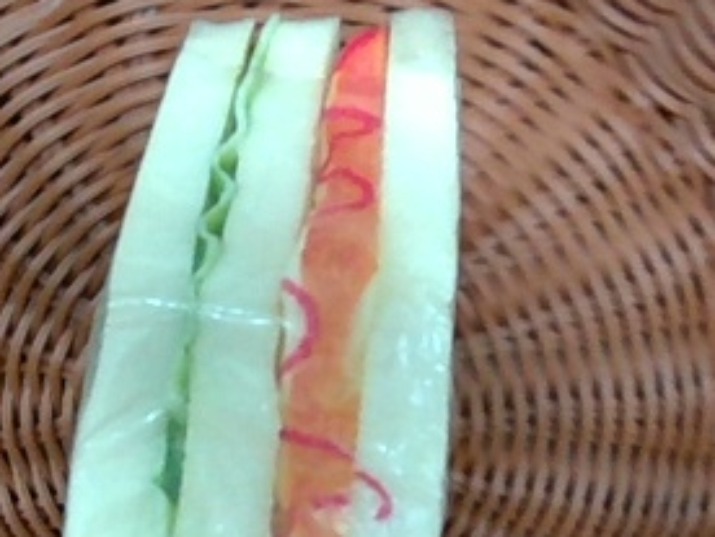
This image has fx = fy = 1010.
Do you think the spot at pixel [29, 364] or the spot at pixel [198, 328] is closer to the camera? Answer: the spot at pixel [198, 328]
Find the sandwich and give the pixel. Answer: [273, 496]
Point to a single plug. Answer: can't see any single plug
